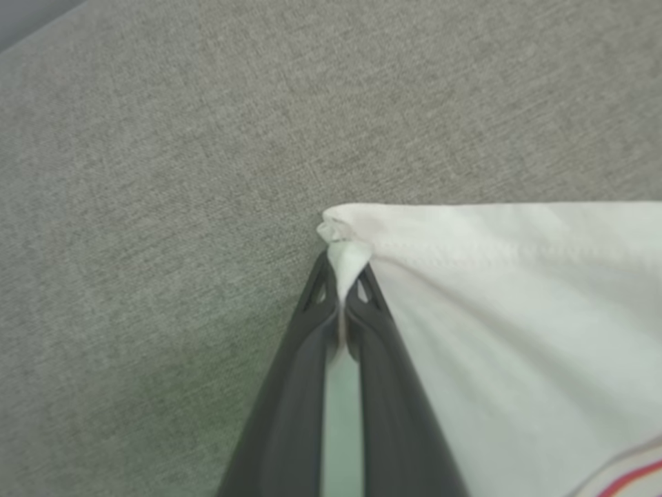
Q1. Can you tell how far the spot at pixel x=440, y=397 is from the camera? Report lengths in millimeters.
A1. 96 millimeters.

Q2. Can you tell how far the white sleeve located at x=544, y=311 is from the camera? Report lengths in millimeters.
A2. 94 millimeters.

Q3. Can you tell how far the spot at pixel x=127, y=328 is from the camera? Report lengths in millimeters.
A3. 101 millimeters.

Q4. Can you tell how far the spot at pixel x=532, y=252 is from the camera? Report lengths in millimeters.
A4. 95 millimeters.

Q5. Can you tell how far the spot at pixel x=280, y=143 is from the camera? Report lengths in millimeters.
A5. 101 millimeters.

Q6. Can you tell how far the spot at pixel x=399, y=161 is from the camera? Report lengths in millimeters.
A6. 100 millimeters.

